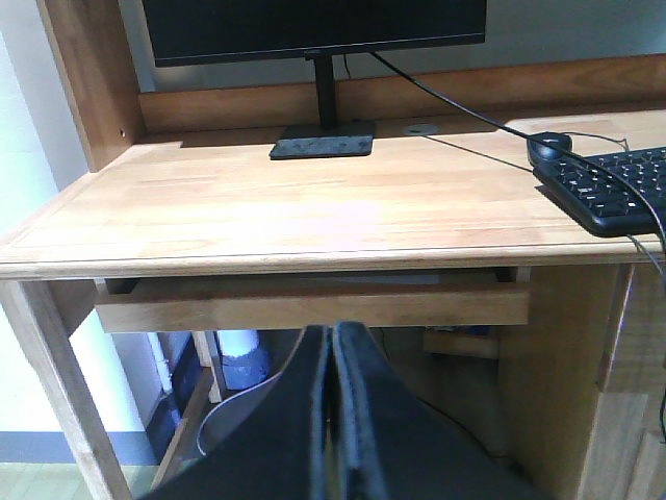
[INFO] camera range gap point (68, 49) over point (341, 377): 707 millimeters.
[INFO] point (161, 418) observed depth: 1273 millimeters.
[INFO] which farther point (536, 142) or point (637, 228): Point (536, 142).
[INFO] camera-to-point (494, 225) distance: 603 millimeters.
[INFO] point (461, 350) depth value: 1534 millimeters.
[INFO] dist point (536, 142) to point (341, 377): 714 millimeters.
